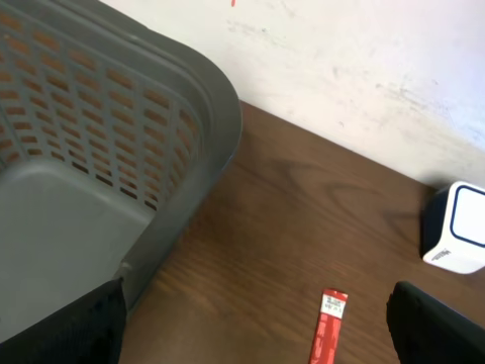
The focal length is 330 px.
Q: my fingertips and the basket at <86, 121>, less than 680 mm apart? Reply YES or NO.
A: YES
